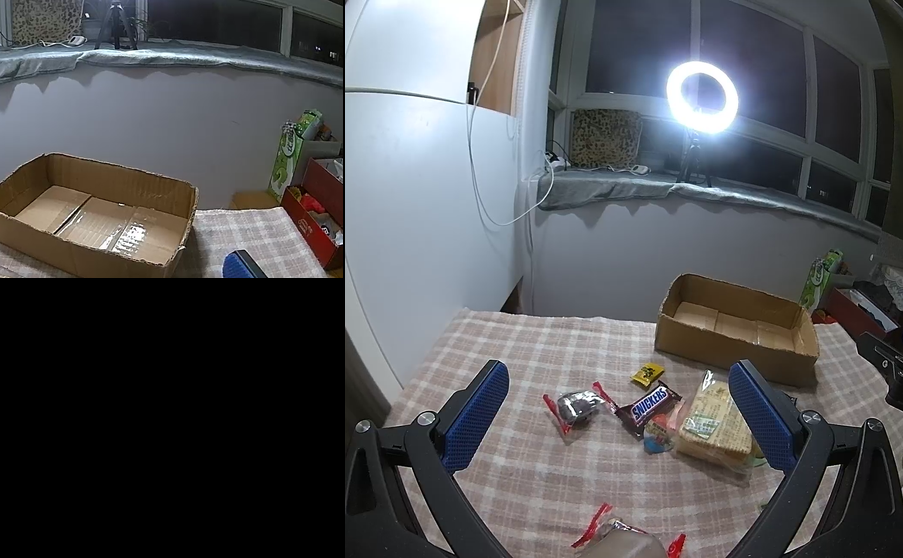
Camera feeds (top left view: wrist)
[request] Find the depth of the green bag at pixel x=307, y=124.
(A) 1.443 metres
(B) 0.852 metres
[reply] (B)
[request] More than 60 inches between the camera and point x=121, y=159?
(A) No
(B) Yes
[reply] (A)
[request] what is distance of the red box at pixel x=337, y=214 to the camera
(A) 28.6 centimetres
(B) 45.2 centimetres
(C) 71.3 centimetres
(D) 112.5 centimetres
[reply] (C)
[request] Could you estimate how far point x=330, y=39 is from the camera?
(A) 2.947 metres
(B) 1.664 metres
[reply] (B)
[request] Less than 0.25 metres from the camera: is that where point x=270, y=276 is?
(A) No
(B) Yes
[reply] (A)
